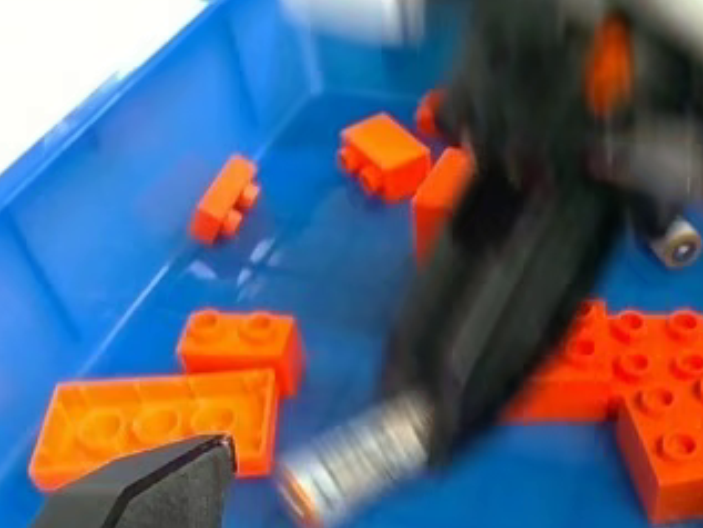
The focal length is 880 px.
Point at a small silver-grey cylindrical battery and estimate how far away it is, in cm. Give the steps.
Location: (375, 451)
Edges: (286, 505), (431, 419)
Apparent span = sqrt((431 - 286)^2 + (505 - 419)^2) = 169 px
Physical span ≈ 3.4 cm
Distance from the camera = focal length * physical span / apparent span = 880 * 3.4 / 169 = 17.7 cm
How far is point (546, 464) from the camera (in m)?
0.232
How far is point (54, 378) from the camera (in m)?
0.253
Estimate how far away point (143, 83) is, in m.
0.270
